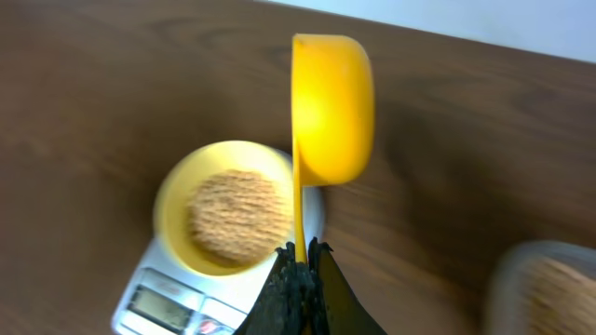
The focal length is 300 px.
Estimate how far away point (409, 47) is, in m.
0.42
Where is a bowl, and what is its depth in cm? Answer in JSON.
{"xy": [230, 154], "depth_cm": 28.3}
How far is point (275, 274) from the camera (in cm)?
8.4
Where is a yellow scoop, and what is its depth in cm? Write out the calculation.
Pixel: (331, 77)
Edges: (292, 148), (371, 148)
Apparent span = 371 - 292 = 79 px
True span ≈ 2.8 cm
Depth = focal length × true span / apparent span = 300 × 2.8 / 79 = 10.6 cm
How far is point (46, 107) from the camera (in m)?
0.42
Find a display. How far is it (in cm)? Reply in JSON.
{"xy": [152, 305], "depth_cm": 28.3}
